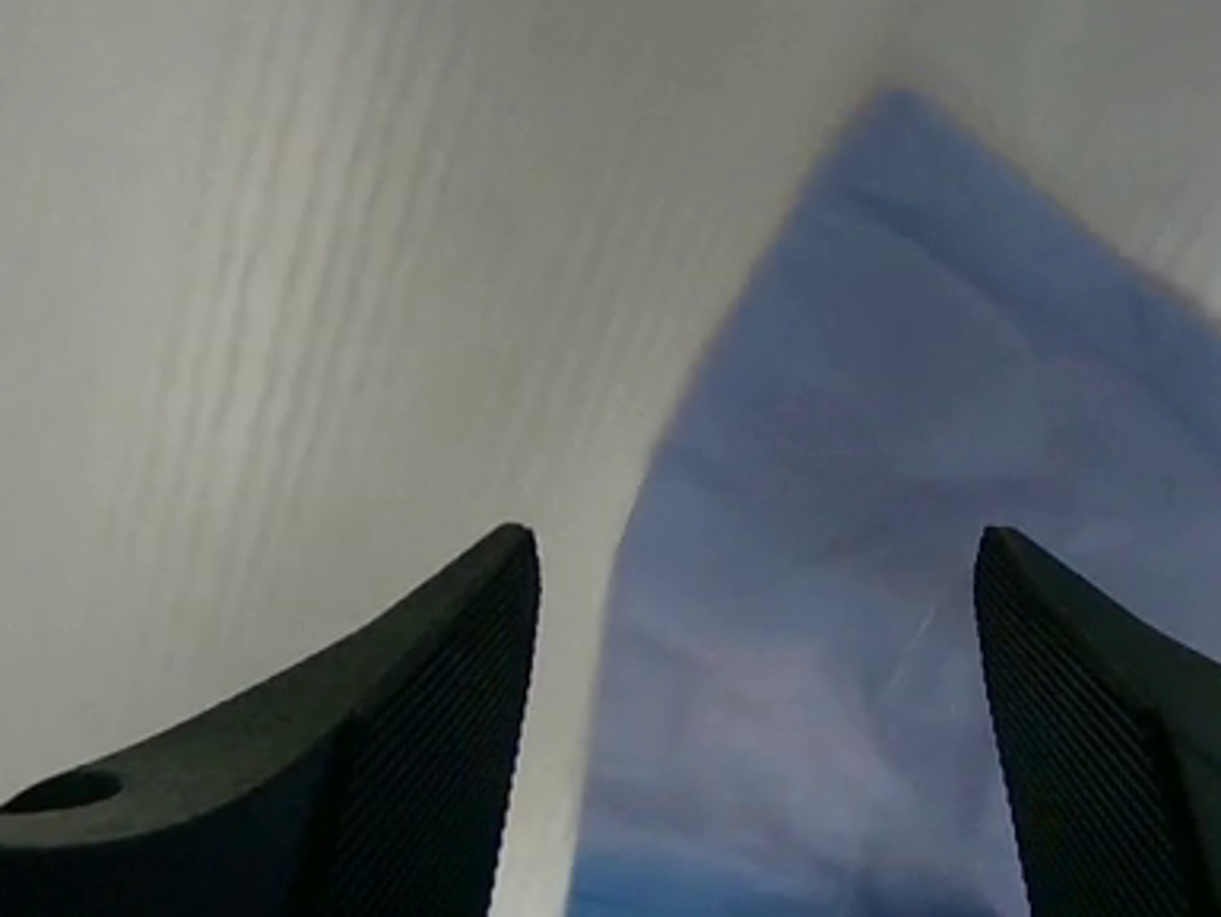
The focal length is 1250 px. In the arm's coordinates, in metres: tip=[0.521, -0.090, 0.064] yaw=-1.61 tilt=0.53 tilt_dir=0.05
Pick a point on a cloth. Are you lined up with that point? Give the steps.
Cloth: at (937, 366)
Spot straight below the gripper: (767, 451)
Error right in the image: about 0.023 m
Error up in the image: about 0.014 m
Image right, in the arm's axes = (cos(yaw), sin(yaw)) = (cos(-1.61), sin(-1.61)) = (-0.039, -0.999)
Image up, in the arm's axes = (-sin(yaw), cos(yaw)) = (0.999, -0.039)
Move = error right * image right + error up * image up = 0.023 * (-0.039, -0.999) + 0.014 * (0.999, -0.039) = (0.013, -0.024) m
New position = tip + move = (0.521, -0.090) + (0.013, -0.024) = (0.534, -0.114) m
Length of the move = sqrt(0.013^2 + (-0.024)^2) = 0.027 m
Lined up (within 0.02 m)? 0.027 >= 0.02, so no
